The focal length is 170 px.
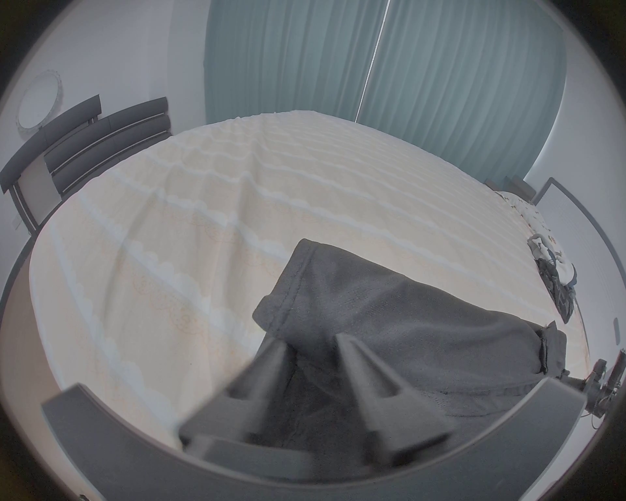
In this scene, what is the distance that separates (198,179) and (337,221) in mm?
214

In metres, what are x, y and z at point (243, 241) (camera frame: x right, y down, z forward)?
(-0.063, -0.009, 0.149)

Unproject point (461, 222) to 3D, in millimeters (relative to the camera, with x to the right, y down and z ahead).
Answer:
(315, -59, 283)

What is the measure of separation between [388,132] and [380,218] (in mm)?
1408

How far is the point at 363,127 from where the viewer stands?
0.831 meters

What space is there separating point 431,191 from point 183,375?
0.515 metres

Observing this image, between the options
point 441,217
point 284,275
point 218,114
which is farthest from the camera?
point 218,114

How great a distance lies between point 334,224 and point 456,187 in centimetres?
59.4

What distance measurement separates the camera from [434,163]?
62.6 centimetres

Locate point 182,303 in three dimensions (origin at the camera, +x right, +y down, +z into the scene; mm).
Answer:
(-95, 38, 102)

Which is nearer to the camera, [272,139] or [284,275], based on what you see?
[284,275]

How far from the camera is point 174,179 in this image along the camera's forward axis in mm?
203

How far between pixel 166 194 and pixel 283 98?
1.644m

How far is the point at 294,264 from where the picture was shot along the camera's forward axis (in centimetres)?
13.7

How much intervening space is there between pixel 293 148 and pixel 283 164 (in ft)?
0.344

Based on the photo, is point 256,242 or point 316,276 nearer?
point 316,276

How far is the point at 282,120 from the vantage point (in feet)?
1.891

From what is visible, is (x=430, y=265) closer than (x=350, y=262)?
No

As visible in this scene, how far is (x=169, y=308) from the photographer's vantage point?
9.6cm

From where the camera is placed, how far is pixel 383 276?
0.136 m

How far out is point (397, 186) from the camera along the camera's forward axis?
308 mm

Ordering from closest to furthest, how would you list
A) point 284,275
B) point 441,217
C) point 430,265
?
point 284,275 < point 430,265 < point 441,217

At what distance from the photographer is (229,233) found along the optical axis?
5.54 inches
